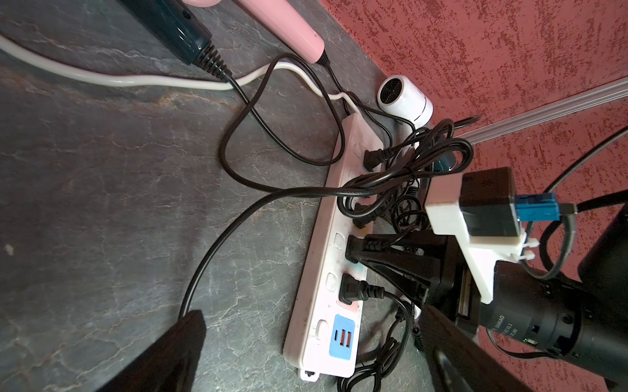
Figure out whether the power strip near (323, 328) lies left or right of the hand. Right.
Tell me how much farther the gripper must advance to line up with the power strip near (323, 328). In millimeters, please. Approximately 70 mm.
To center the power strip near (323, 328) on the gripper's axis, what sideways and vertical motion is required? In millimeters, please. Right: 12 mm / down: 112 mm.
